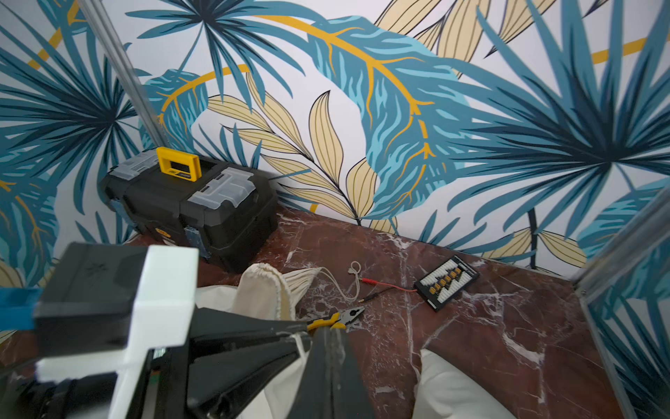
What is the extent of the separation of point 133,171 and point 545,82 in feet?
2.887

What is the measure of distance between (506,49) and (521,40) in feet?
0.064

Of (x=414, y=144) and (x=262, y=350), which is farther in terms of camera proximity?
(x=414, y=144)

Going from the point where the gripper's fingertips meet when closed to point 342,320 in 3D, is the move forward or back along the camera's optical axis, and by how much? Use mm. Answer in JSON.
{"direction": "forward", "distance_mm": 386}

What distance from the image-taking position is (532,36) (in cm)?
36.0

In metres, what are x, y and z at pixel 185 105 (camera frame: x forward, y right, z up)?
(0.662, -0.405, 0.263)

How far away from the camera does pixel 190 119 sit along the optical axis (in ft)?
2.261

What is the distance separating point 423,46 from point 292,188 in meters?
0.457

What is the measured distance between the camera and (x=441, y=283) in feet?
1.737

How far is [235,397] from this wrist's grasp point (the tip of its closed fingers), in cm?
11.6

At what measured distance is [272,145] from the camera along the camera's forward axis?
64.2cm

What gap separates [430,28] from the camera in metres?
0.394

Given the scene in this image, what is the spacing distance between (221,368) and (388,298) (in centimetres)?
45.0

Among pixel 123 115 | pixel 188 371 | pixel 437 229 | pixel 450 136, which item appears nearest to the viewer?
pixel 188 371

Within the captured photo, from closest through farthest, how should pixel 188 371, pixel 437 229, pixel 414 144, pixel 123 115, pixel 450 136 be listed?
1. pixel 188 371
2. pixel 450 136
3. pixel 414 144
4. pixel 437 229
5. pixel 123 115

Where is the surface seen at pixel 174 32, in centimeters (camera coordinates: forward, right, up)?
(54.7, -36.1, 37.6)

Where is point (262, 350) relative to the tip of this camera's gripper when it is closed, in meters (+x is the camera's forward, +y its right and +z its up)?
(0.057, -0.044, -0.037)

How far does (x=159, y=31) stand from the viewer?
1.833 ft

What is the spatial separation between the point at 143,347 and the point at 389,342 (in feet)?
1.515

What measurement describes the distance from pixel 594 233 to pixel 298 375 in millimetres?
646

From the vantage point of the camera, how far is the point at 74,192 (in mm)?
599

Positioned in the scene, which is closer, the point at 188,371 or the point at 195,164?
the point at 188,371

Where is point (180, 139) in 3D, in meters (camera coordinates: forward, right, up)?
(0.751, -0.476, 0.197)

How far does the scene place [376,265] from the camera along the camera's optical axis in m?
0.591

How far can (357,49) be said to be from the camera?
1.468 feet

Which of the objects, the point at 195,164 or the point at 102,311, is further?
the point at 195,164

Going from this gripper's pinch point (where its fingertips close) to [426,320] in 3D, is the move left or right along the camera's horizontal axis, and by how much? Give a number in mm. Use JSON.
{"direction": "right", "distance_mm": 202}
